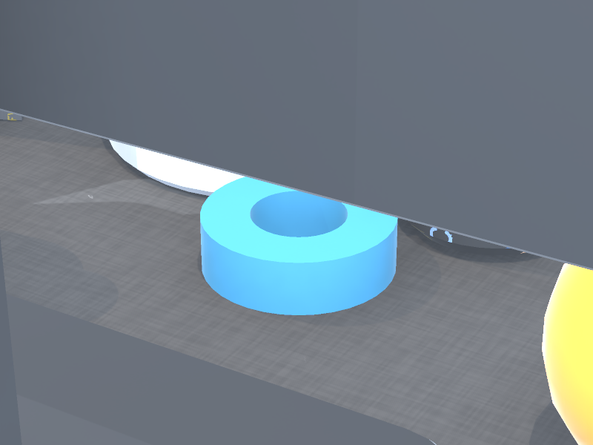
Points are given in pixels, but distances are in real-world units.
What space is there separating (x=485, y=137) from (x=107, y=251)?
0.279 metres

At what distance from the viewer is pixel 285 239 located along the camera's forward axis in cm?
49.7

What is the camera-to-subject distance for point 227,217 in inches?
20.06

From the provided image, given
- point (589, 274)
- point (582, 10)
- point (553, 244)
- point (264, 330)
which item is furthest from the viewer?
point (264, 330)

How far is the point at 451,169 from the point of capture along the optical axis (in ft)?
0.901

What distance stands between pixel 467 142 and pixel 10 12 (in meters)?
0.101

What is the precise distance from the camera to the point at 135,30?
298 mm

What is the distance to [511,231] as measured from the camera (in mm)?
273

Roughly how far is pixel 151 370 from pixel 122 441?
0.112ft

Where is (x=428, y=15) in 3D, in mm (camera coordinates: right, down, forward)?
(22, -35, 264)

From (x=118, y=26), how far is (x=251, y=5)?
0.105 ft

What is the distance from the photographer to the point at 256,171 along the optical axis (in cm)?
29.8

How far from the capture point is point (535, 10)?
9.97 inches

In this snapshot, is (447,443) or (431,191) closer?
(431,191)

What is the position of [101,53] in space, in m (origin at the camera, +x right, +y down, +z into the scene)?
(-0.038, -0.033, 0.305)

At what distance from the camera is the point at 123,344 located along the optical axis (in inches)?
18.11

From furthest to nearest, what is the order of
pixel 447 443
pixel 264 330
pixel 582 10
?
pixel 264 330 → pixel 447 443 → pixel 582 10

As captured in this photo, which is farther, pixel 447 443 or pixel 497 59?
pixel 447 443

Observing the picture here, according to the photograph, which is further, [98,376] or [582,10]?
[98,376]

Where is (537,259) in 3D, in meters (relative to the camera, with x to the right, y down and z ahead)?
(0.081, 0.013, 0.523)

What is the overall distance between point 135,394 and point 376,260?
9.9 centimetres

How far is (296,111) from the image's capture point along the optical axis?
0.287m
